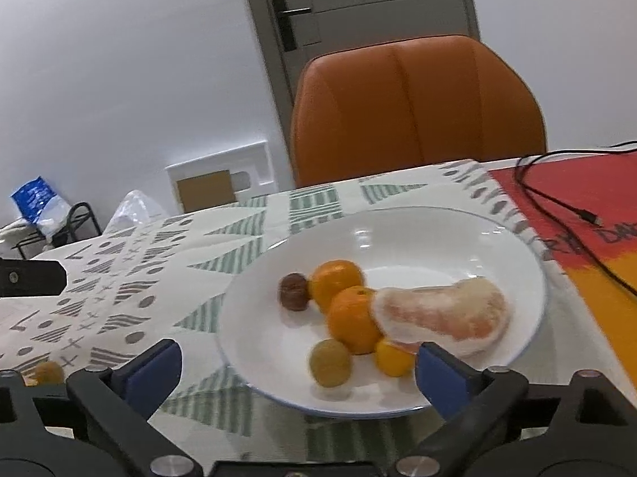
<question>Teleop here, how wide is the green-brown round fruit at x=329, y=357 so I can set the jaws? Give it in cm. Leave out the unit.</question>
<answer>2.4</answer>
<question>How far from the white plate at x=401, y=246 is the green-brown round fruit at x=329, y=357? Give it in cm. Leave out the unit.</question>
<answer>12.6</answer>
